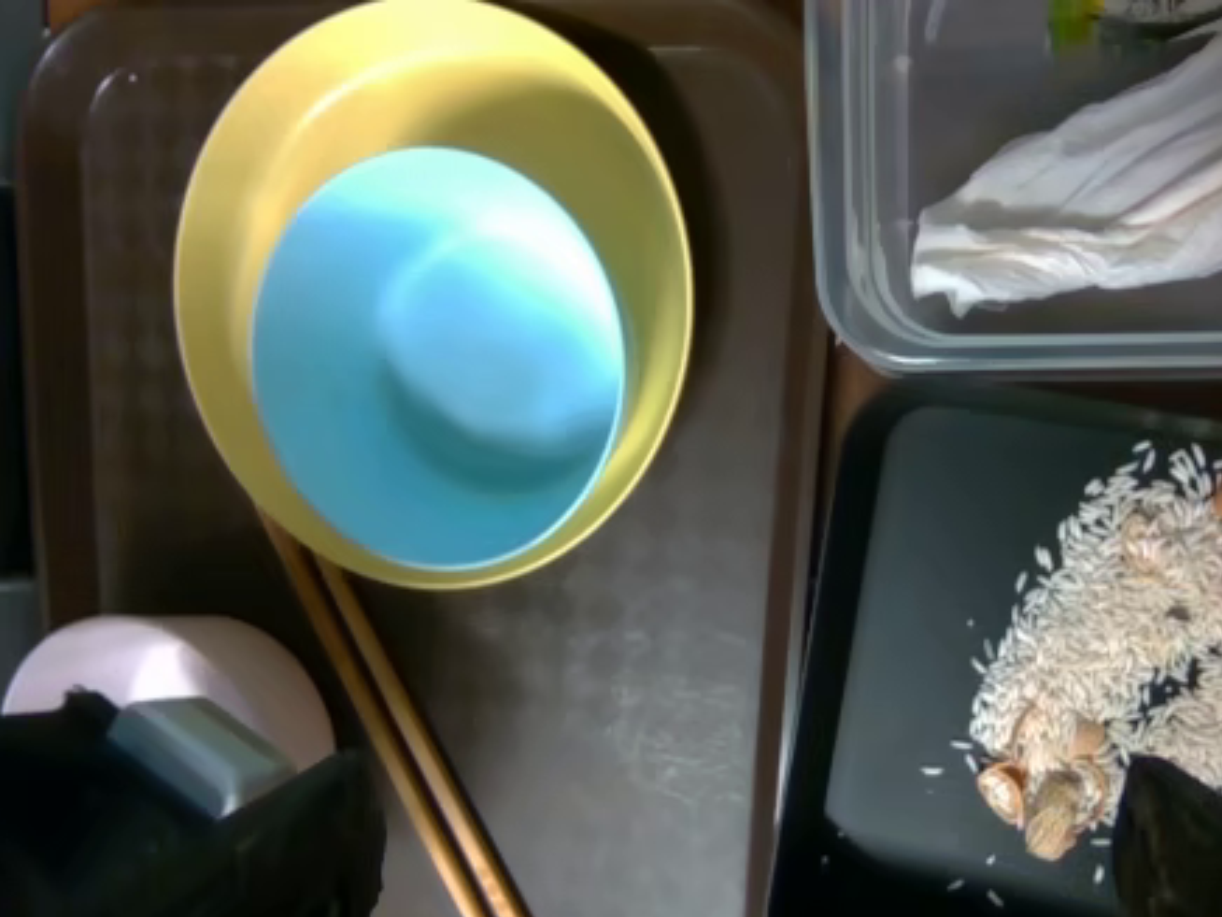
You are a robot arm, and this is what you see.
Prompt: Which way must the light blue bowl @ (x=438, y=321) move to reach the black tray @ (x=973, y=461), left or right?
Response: right

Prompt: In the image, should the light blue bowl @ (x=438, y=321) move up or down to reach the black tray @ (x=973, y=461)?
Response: down

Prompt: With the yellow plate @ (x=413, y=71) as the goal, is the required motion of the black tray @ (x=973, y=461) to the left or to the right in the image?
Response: left

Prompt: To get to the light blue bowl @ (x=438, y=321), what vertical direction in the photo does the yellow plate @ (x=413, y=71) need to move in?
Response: down

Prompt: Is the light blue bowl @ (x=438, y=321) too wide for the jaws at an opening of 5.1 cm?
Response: yes

